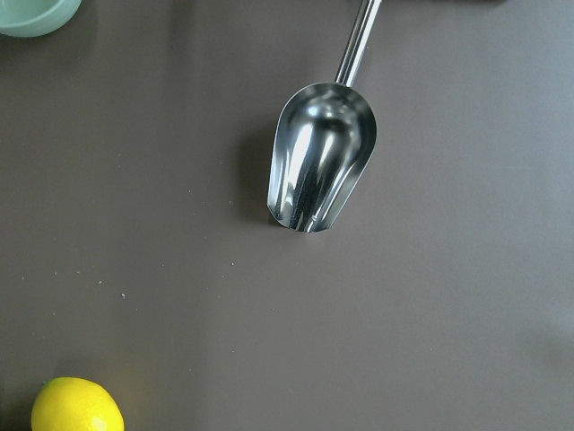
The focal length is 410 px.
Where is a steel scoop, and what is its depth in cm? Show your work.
Position in the image: (318, 162)
Endpoints: (284, 107), (375, 120)
Apparent size = √((375 - 284)² + (120 - 107)²) = 92 px
Physical size ≈ 8.8 cm
Distance = focal length · physical size / apparent size = 410 · 8.8 / 92 = 39.2 cm
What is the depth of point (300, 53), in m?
0.447
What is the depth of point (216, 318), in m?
0.414
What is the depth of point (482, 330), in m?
0.418
